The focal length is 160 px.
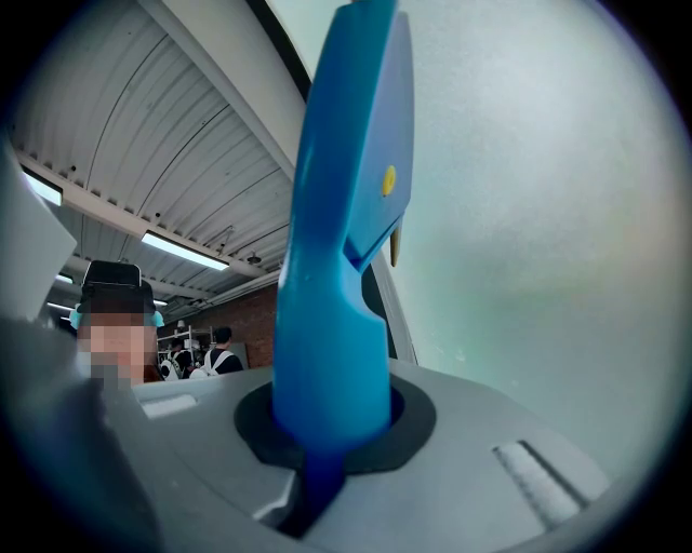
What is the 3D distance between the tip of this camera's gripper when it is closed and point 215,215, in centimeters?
221.0

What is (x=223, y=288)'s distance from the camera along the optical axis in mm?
3400

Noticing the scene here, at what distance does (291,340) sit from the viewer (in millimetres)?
56

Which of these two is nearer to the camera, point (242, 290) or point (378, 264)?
point (378, 264)

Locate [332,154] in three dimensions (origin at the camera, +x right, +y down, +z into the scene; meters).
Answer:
(-0.004, -0.044, 0.055)

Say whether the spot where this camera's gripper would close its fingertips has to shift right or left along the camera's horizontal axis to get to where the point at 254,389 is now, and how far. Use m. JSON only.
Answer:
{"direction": "left", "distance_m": 0.032}

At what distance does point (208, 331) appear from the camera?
306.5 centimetres

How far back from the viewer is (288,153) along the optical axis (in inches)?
39.75

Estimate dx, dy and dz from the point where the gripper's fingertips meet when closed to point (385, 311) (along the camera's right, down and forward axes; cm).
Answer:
(13.6, 7.2, 37.1)

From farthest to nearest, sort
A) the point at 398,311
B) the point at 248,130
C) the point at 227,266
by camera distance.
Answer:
1. the point at 227,266
2. the point at 248,130
3. the point at 398,311

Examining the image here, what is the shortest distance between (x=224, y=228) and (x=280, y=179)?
3.413ft

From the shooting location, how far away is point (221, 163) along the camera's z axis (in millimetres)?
1090

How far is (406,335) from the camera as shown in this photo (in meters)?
0.437

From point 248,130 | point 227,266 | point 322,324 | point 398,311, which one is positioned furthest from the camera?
point 227,266

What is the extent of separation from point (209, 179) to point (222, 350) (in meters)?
1.675

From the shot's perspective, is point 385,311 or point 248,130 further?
point 248,130

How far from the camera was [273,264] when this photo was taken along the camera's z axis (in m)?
3.147

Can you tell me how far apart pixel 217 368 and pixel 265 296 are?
1938mm

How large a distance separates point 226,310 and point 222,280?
0.704 meters

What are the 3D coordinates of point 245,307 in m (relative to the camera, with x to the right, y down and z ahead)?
(-2.028, 0.777, 3.106)

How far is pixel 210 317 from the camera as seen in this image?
10.774 ft

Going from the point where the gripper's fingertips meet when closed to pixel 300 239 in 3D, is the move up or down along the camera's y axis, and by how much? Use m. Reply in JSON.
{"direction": "up", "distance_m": 0.065}

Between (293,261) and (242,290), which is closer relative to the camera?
(293,261)

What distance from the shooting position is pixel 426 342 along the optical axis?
1.349ft

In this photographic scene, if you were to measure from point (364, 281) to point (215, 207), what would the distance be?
1927mm

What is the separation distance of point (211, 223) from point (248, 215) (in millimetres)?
491

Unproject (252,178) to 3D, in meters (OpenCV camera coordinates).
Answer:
(-0.881, -0.896, 1.360)
